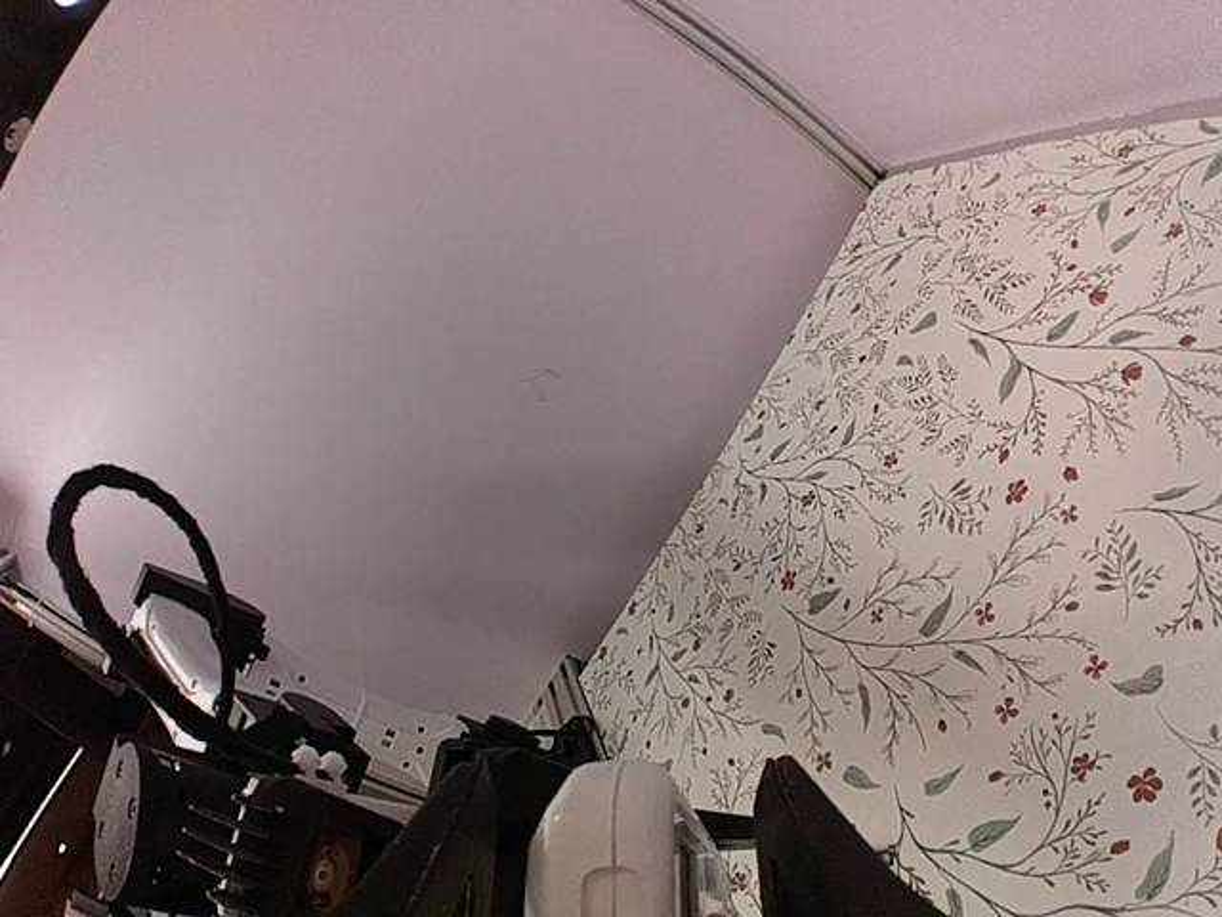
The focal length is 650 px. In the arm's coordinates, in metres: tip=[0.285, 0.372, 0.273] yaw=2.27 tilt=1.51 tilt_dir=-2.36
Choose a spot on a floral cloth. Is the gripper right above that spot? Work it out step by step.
Floral cloth: pixel (936, 583)
Going straight down, the gripper lands at: (1103, 904)
Offset right in the picture ≈ -0.005 m
Offset up in the picture ≈ 0.225 m
Picture right, in the arm's axes = (cos(yaw), sin(yaw)) = (cos(2.27), sin(2.27)) = (-0.644, 0.765)
Picture up, in the arm's axes = (-sin(yaw), cos(yaw)) = (-0.765, -0.644)
Move = offset right × picture right + offset up × picture up = -0.005 × (-0.644, 0.765) + 0.225 × (-0.765, -0.644) = (-0.169, -0.149) m
New position = tip + move = (0.285, 0.372) + (-0.169, -0.149) = (0.116, 0.223) m
Length of the move = √((-0.169)² + (-0.149)²) = 0.225 m
Lined up (within 0.02 m)? 0.225 ≥ 0.02, so no
